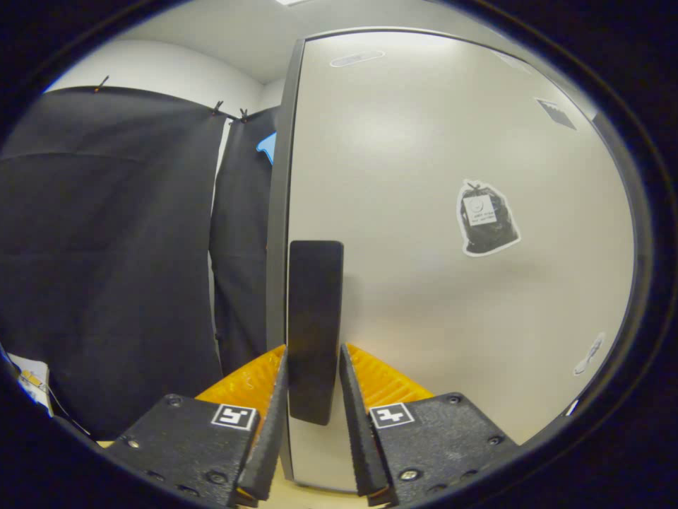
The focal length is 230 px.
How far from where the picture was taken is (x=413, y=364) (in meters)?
0.12

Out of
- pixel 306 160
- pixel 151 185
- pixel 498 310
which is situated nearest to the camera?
pixel 498 310

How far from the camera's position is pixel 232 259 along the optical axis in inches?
17.64

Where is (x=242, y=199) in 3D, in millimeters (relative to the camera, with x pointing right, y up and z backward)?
(-209, 141, -453)

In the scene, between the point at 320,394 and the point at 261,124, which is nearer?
the point at 320,394

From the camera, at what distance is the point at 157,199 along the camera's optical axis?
1.326 feet

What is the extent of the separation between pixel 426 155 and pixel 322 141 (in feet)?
0.24

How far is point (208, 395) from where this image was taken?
64 millimetres

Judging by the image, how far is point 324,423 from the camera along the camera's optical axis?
0.363 feet

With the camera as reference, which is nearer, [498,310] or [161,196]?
[498,310]

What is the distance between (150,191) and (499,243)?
2.071ft

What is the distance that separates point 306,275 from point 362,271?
0.115 ft

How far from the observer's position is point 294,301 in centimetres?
11.8

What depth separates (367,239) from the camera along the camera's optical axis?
0.436ft

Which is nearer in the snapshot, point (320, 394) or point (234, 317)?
point (320, 394)

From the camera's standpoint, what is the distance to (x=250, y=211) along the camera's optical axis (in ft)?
1.50

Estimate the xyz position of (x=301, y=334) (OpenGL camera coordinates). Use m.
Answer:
(-0.020, -0.050, -0.117)

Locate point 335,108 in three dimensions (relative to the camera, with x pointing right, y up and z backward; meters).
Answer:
(0.002, 0.129, -0.143)

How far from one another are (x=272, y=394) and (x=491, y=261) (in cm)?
13.4

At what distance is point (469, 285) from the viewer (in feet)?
0.37

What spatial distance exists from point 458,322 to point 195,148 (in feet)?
2.11

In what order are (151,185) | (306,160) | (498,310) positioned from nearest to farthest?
(498,310)
(306,160)
(151,185)

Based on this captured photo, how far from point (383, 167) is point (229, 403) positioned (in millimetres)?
161
